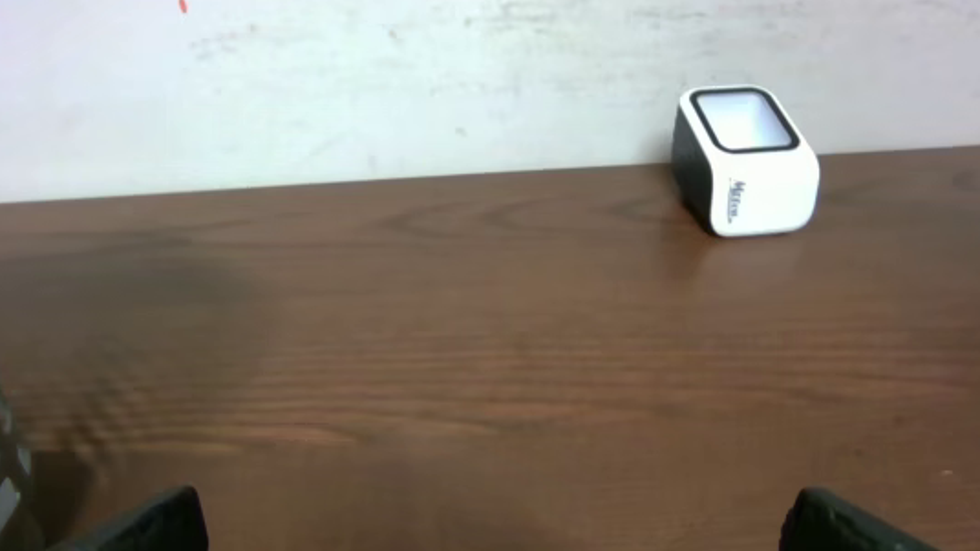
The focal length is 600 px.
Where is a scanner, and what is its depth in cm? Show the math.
Position in the image: (745, 160)
Edges: (671, 162), (818, 162)
Size in pixels = 818 - 671 = 147 px
True size: about 11.6 cm
Depth = focal length * true size / size in pixels = 600 * 11.6 / 147 = 47.3 cm
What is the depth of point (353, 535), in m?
0.267
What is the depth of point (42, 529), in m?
0.270
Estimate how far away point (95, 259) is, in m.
0.474
